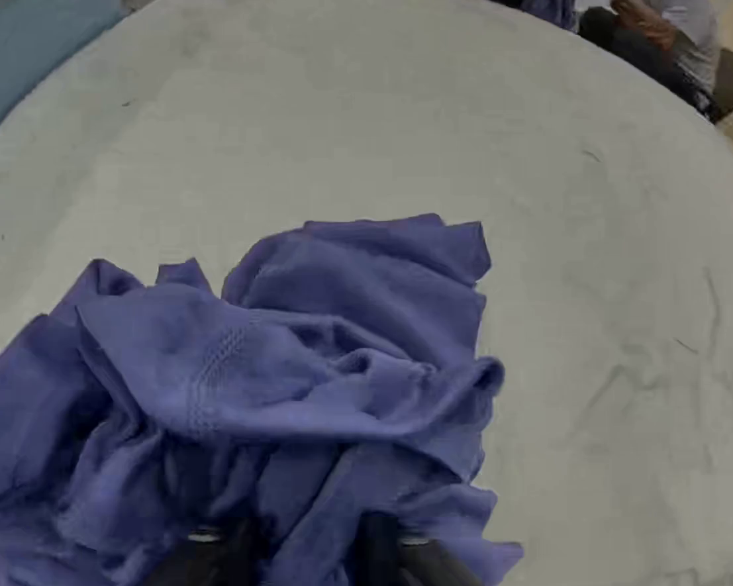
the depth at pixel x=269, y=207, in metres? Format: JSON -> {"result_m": 0.215}
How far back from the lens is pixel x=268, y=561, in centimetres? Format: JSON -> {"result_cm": 7.3}
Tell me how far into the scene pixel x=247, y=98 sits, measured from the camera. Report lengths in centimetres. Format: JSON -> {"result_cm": 28.1}
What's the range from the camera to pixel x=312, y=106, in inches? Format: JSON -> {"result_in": 11.2}
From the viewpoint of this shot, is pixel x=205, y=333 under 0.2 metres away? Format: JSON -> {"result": true}
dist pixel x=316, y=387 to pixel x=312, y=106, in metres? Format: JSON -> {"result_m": 0.261}
